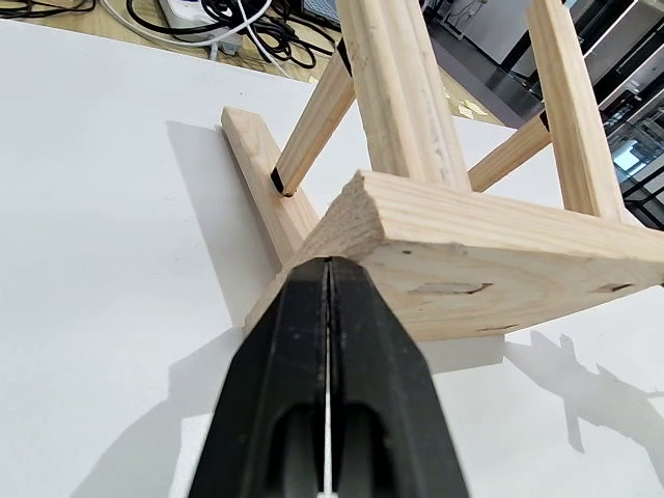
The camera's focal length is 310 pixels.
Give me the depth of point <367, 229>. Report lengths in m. 0.087 m
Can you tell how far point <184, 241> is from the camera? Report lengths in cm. 21.4 cm
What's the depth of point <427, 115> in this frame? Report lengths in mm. 121 mm
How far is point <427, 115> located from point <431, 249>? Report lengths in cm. 6.0 cm
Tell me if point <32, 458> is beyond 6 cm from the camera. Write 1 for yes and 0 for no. 1
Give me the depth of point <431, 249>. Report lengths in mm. 92 mm
